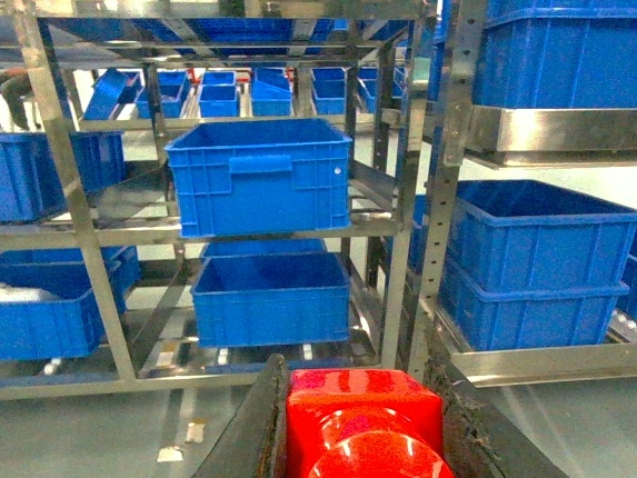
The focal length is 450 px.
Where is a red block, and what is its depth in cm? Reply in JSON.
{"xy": [361, 456], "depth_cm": 6.8}
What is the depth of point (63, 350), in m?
1.18
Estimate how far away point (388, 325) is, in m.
1.10
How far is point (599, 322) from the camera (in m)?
1.05
